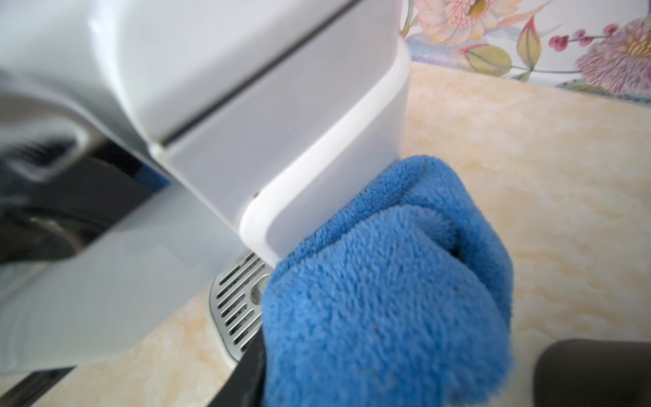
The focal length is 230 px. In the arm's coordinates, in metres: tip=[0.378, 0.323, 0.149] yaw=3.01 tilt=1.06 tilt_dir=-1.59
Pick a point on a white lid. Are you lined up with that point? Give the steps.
White lid: at (177, 53)
Where the gripper would land, going straight down: (349, 343)
Gap right in the picture ≈ -0.006 m
Gap up in the picture ≈ 0.028 m
Picture right, in the arm's axes = (cos(yaw), sin(yaw)) = (cos(3.01), sin(3.01)) = (-0.991, 0.131)
Picture up, in the arm's axes = (-sin(yaw), cos(yaw)) = (-0.131, -0.991)
Move = gap right * picture right + gap up * picture up = -0.006 * (-0.991, 0.131) + 0.028 * (-0.131, -0.991) = (0.002, -0.029) m
Target = tip + move = (0.378, 0.323) + (0.002, -0.029) = (0.380, 0.294) m
Length of the move = sqrt(0.002^2 + (-0.029)^2) = 0.029 m
Lined up (within 0.02 m)? 0.029 >= 0.02, so no
